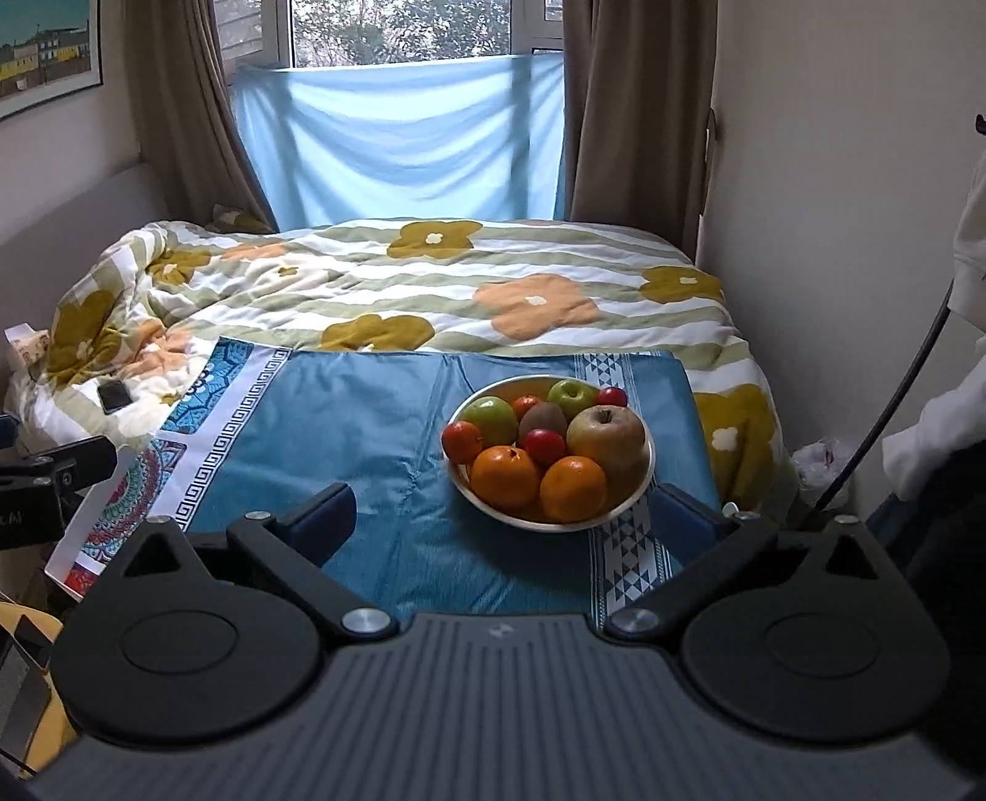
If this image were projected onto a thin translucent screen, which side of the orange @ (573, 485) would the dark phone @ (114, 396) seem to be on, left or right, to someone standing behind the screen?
right
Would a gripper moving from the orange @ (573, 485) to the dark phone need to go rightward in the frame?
no
